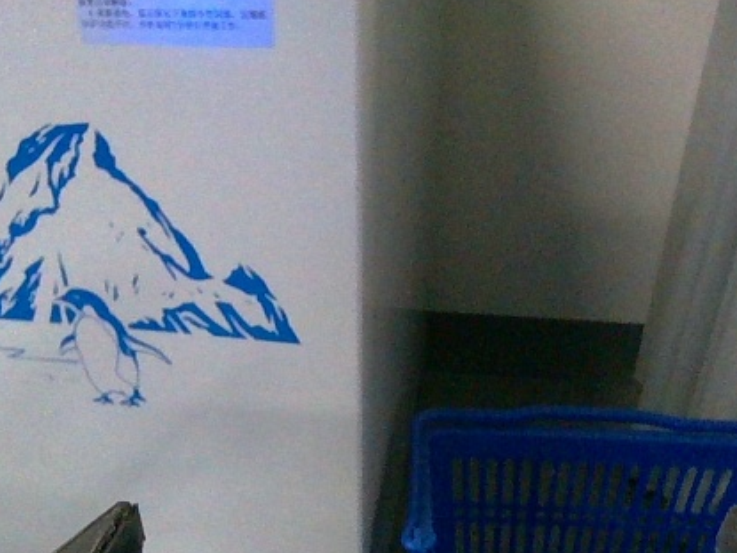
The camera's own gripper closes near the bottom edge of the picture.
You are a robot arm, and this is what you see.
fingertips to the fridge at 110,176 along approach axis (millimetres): 323
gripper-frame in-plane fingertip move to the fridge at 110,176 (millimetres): left: 153 and down: 33
